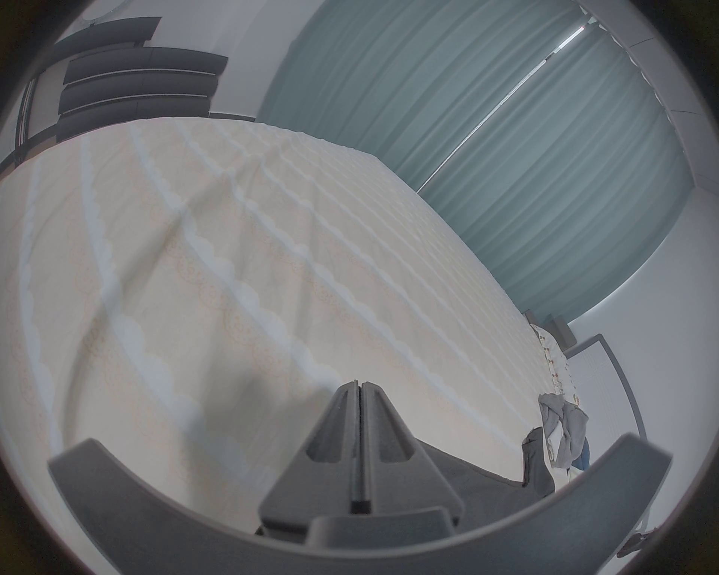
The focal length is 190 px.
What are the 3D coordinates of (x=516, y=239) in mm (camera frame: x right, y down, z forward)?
(1097, -334, 1089)

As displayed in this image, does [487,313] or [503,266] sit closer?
[487,313]

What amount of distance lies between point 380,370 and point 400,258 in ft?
0.66

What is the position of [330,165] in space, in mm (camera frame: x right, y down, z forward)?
(-65, -288, 409)

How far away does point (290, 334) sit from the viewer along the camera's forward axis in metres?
0.13

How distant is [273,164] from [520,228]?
1.48 metres

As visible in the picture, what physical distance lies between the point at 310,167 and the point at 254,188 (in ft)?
0.57

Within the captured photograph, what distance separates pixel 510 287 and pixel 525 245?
348mm

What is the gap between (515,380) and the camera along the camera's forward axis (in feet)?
1.13

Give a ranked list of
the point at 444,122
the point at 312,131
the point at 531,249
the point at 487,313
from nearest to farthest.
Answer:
the point at 487,313 < the point at 444,122 < the point at 531,249 < the point at 312,131

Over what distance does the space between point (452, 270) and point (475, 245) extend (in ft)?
3.27

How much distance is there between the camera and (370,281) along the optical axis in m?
0.23

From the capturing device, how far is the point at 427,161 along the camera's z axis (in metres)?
1.10

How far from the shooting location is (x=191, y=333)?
9.3cm

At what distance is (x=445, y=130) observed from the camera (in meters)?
0.96

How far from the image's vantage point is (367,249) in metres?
0.27

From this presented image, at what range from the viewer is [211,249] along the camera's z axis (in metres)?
0.13

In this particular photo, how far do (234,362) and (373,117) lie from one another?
1.60m

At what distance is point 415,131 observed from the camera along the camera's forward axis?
103.4 cm

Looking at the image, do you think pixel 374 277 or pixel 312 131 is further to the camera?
pixel 312 131

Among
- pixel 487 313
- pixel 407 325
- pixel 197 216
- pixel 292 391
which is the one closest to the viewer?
pixel 292 391

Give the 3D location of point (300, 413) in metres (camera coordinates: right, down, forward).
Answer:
(-0.036, 0.079, 0.106)

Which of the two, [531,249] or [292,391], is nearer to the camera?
[292,391]
